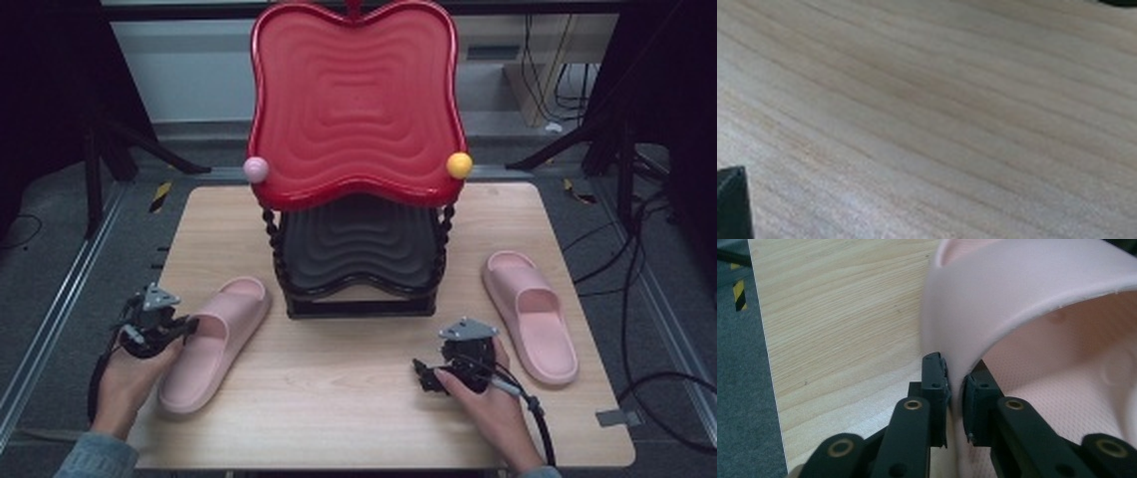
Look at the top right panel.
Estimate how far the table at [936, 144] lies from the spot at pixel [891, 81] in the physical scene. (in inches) They're about 0.8 in apart.
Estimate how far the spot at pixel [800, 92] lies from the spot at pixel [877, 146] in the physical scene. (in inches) They're about 0.9 in apart.
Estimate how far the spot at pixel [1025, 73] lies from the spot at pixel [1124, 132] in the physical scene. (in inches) They're about 1.0 in apart.
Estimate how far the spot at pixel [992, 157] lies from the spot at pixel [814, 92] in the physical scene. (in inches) They're about 1.7 in apart.
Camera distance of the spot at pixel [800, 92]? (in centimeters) About 11.9 cm from the camera.
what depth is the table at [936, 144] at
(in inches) Approximately 4.4 in.
